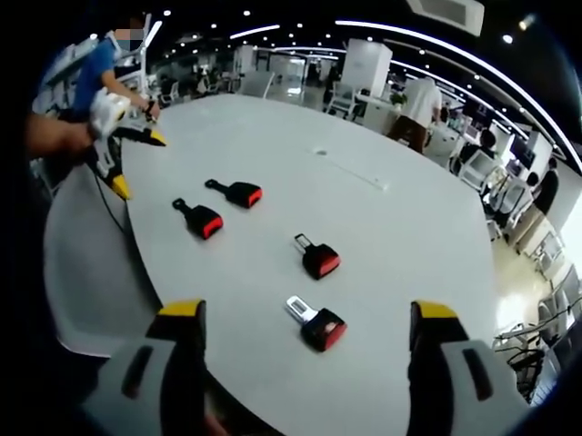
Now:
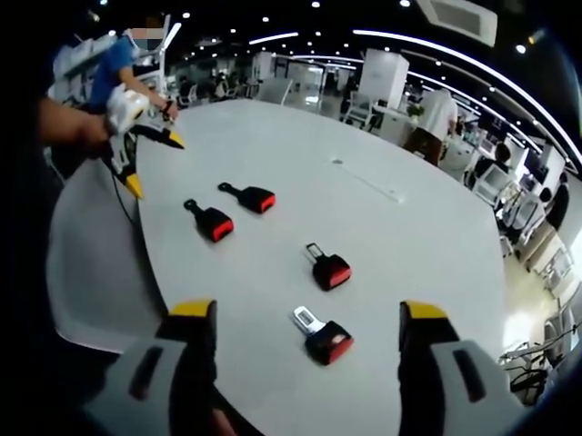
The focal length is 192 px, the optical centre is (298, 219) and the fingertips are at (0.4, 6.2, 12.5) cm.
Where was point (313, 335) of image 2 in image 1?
[307, 323]
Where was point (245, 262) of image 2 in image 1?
[235, 257]
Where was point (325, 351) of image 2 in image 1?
[320, 338]
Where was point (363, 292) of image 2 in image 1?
[352, 279]
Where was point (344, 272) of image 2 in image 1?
[333, 261]
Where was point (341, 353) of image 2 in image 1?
[336, 339]
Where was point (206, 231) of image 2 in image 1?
[196, 229]
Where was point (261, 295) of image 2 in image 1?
[253, 288]
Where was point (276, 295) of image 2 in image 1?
[268, 287]
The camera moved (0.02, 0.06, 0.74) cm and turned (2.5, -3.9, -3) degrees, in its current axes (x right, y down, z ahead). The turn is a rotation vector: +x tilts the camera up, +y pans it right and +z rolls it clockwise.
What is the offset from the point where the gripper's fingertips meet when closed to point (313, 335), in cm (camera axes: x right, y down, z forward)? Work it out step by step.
In image 1: (307, 323)
Lens distortion: too large to triangulate
Estimated depth ≈ 20.7 cm
Right of the camera ≈ 1.9 cm
Down from the camera ≈ 14.3 cm
From the fingertips = (right, down, depth) - fingertips = (1.9, 14.3, 20.7) - (0.4, 6.2, 12.5) = (1.5, 8.1, 8.2) cm
Is that point where the fingertips would close? no
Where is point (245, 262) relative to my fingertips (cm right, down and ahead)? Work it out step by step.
In image 1: (235, 257)
Lens distortion: small
With the camera's turn undone = (235, 257) rotated by (-2.5, 3.9, 3) degrees = (247, 262)
Disparity in x = 247 - 245 = 2 px, too small to triangulate
Estimated depth ≈ 30.2 cm
Right of the camera ≈ -8.8 cm
Down from the camera ≈ 7.1 cm
From the fingertips = (right, down, depth) - fingertips = (-8.8, 7.1, 30.2) - (0.4, 6.2, 12.5) = (-9.2, 0.9, 17.7) cm
Is that point where the fingertips would close? no
